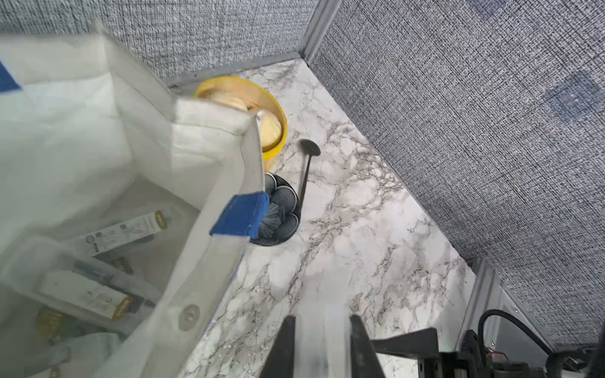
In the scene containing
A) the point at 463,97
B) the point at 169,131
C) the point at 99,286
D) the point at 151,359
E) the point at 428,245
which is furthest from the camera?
the point at 428,245

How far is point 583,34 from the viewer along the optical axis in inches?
15.30

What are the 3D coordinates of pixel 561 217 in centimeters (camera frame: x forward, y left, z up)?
(51.7, -54.5, -5.5)

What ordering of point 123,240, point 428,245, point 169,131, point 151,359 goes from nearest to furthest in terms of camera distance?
1. point 151,359
2. point 169,131
3. point 123,240
4. point 428,245

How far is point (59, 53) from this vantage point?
185mm

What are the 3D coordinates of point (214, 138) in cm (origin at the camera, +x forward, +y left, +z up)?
(24.3, 8.1, 4.4)

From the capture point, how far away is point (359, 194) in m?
0.568

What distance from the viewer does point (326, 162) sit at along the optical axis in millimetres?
562

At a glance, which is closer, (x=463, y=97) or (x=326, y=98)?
(x=463, y=97)

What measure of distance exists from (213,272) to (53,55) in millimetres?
179

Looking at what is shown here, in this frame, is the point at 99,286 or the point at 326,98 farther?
the point at 326,98

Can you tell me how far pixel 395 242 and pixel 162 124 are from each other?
0.492 meters

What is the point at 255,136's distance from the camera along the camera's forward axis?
0.710 feet

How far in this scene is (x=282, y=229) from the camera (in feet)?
1.330

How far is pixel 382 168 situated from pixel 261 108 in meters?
0.346

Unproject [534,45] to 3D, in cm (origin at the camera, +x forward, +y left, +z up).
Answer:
(43.2, -41.3, 23.9)

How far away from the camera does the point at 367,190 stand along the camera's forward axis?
586 mm

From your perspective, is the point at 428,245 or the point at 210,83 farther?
the point at 428,245

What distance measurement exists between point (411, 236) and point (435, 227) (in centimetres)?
10.0

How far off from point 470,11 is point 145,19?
0.572m

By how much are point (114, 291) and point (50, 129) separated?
0.495ft

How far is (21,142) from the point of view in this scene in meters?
0.214

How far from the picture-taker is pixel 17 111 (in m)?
0.195
